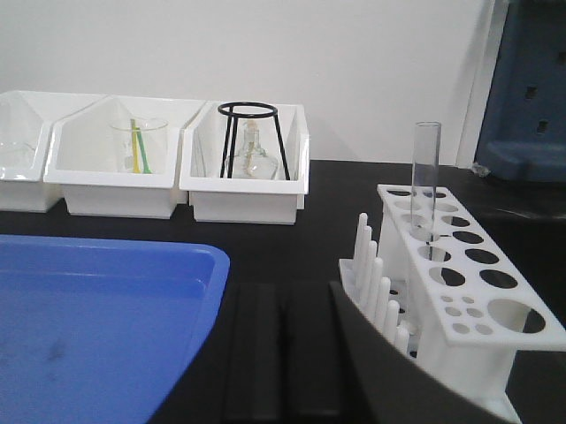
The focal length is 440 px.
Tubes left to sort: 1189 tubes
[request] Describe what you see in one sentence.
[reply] A dark tabletop holds a blue tray, a white rack with round holes and a clear glass tube in it, and white bins at the back, one of which has a glass flask and a black ring stand in it.
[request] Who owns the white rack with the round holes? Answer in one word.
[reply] Unknown
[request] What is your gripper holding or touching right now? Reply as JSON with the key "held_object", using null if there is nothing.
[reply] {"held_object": null}
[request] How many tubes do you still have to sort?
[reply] 1189 tubes
[request] Which has the lower depth value, the blue tray at (89, 319) or the rack at (460, 292)?
[reply] Of the blue tray at (89, 319) and the rack at (460, 292), the shallower in depth is the rack.
